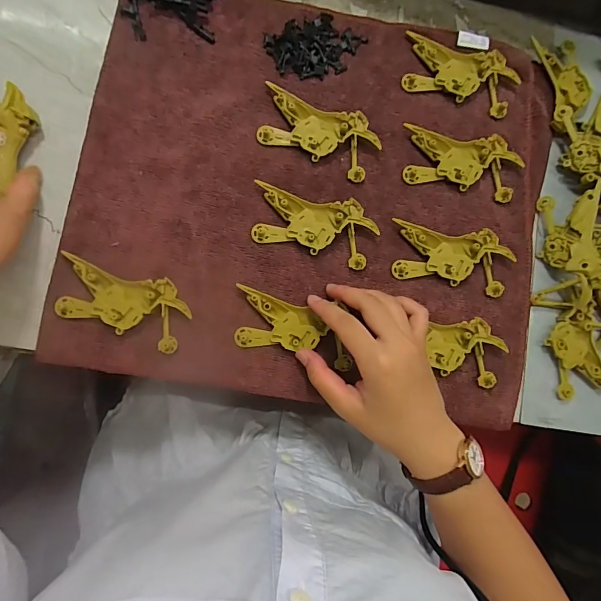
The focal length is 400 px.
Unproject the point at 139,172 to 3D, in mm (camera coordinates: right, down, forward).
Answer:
(-131, -104, 323)

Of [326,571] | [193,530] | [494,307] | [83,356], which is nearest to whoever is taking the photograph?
[326,571]

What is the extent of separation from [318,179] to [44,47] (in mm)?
255

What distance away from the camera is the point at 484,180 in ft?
1.15

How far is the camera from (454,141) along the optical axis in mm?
343

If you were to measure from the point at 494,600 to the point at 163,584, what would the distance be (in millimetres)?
226

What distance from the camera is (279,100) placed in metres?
0.33

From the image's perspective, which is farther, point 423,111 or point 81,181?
point 423,111

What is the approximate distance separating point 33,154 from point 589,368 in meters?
0.50

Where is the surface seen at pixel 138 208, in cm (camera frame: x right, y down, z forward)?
(-13.2, -7.5, 32.3)

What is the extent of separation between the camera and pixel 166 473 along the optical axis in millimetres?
365

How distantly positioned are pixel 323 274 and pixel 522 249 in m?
0.18

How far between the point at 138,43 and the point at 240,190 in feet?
0.49

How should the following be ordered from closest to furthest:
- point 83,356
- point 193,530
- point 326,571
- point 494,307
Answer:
1. point 326,571
2. point 193,530
3. point 83,356
4. point 494,307

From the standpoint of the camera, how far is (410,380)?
0.27 meters

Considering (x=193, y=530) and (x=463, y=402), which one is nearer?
(x=193, y=530)

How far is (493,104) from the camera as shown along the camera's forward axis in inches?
13.91

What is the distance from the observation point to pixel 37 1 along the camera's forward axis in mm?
336

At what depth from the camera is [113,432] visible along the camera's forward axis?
46.4cm

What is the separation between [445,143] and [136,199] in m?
0.27

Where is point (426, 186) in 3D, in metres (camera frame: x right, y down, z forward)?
(0.110, -0.099, 0.346)

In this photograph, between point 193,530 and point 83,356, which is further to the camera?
point 83,356

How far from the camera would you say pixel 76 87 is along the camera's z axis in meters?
0.33
